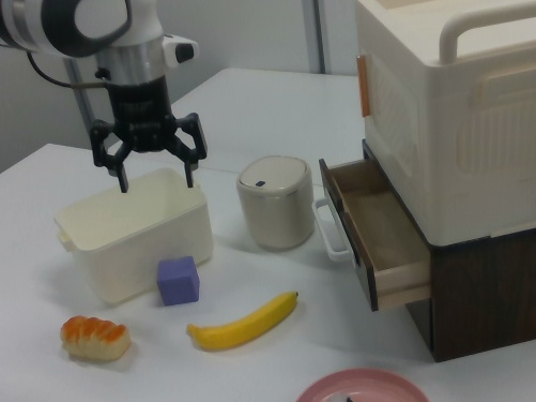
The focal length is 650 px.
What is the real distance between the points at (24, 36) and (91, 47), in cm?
7.1
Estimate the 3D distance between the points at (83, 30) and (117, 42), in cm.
8.0
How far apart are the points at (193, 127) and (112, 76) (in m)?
0.123
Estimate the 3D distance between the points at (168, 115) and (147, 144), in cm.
5.2
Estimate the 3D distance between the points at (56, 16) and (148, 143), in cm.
23.6
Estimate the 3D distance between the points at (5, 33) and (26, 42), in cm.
2.8
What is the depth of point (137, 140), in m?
0.861
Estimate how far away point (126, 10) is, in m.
0.725
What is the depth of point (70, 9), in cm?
66.8
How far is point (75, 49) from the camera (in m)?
0.697
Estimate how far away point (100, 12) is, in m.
0.695
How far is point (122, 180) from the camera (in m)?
0.901
